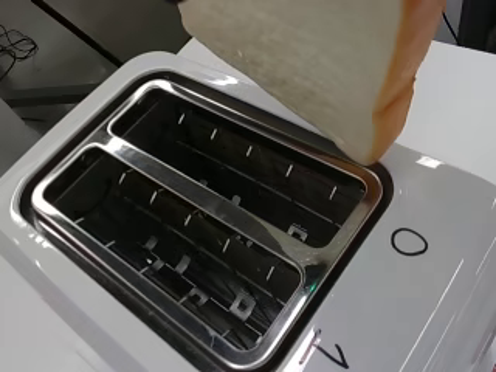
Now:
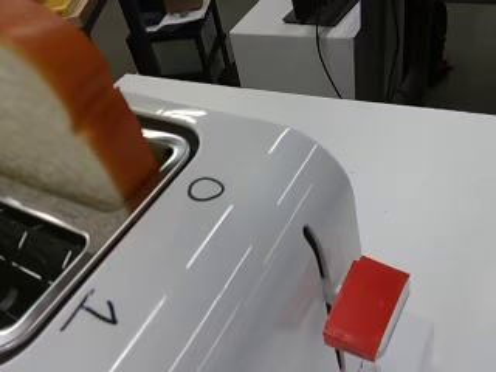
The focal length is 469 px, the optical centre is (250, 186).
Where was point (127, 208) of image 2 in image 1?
[333, 246]
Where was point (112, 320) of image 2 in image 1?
[343, 363]
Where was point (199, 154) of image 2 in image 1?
[395, 197]
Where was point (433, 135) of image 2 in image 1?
out of view
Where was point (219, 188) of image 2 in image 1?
[422, 243]
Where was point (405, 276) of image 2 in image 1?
out of view
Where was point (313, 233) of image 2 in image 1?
out of view
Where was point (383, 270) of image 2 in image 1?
out of view
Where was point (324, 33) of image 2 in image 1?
out of view
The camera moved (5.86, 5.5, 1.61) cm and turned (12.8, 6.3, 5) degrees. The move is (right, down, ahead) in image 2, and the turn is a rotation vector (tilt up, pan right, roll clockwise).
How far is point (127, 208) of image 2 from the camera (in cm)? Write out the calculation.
In image 1: (333, 246)
Lens distortion: small
With the camera's turn undone = (333, 246) rotated by (-12.8, -6.3, -5) degrees = (293, 350)
Shift in x = 293 - 127 = 166 px
Pixels from centre = 293 - 250 = 43 px
Depth = (focal length * move right - pixels from centre * move ahead) / shift = (469 * 5.86 - 43 * 1.61) / 166 = (2748.34 - 69.23) / 166 = 2679.11 / 166 = 16.1 cm
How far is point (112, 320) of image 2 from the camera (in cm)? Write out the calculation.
In image 1: (343, 363)
Lens distortion: small
With the camera's turn undone = (343, 363) rotated by (-12.8, -6.3, -5) degrees = (319, 483)
Shift in x = 319 - 112 = 207 px
Pixels from centre = 319 - 250 = 69 px
Depth = (focal length * move right - pixels from centre * move ahead) / shift = (469 * 5.86 - 69 * 1.61) / 207 = (2748.34 - 111.09) / 207 = 2637.25 / 207 = 12.7 cm
